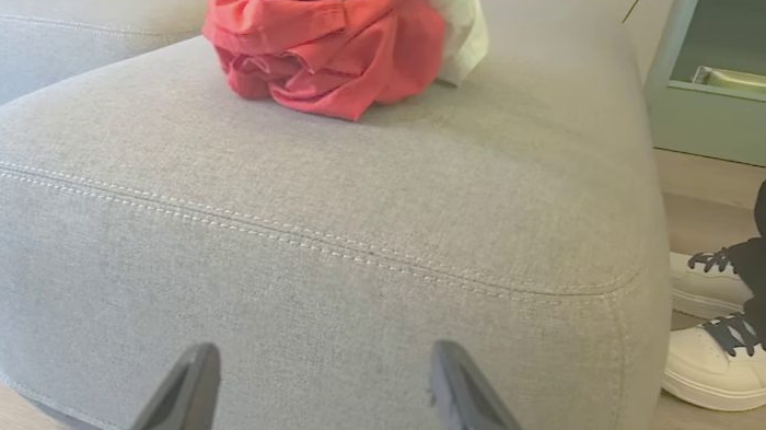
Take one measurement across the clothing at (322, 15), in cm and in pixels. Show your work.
Real size ≈ 20.0 cm
Endpoints: (208, 7), (481, 27)
Size in the image = √((481 − 208)² + (27 − 7)²) = 274 px
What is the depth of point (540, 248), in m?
0.291
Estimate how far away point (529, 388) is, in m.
0.285
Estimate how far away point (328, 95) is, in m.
0.365
